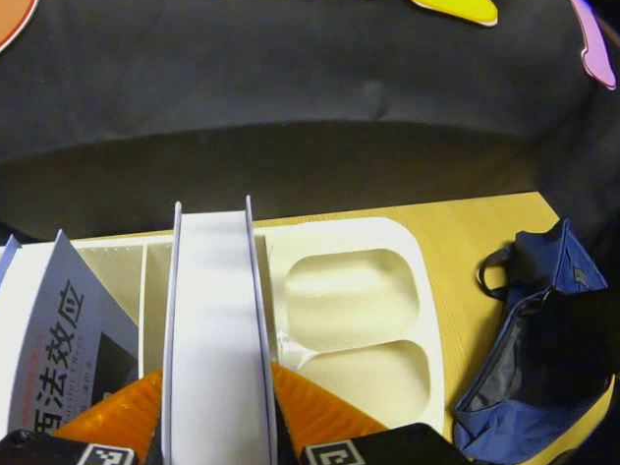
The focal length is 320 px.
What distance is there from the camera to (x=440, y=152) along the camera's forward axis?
15.80 inches

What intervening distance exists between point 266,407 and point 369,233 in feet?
0.421

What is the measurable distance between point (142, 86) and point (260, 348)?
29.6cm

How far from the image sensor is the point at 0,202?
11.10 inches

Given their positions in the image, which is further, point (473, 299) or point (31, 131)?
point (473, 299)

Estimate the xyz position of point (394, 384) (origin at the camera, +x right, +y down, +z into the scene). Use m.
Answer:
(0.060, 0.105, 0.170)

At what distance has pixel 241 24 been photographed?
0.755 feet

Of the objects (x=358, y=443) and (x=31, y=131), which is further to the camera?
(x=31, y=131)

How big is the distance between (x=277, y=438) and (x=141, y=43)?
347 mm

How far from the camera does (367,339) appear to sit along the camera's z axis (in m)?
0.176

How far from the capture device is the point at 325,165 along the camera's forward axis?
38.4cm

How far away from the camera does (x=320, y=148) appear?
0.362 meters

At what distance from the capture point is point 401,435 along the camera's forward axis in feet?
0.240

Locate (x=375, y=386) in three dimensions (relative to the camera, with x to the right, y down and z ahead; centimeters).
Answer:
(4.7, 10.5, 16.9)

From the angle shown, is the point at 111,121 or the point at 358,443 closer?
the point at 358,443

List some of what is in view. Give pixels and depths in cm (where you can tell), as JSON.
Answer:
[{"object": "white book", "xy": [218, 309], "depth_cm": 12.8}, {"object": "white bookshelf", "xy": [355, 299], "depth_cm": 18.7}, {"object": "blue schoolbag", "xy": [533, 348]}]

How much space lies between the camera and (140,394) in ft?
0.309

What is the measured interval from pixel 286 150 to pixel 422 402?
0.315m
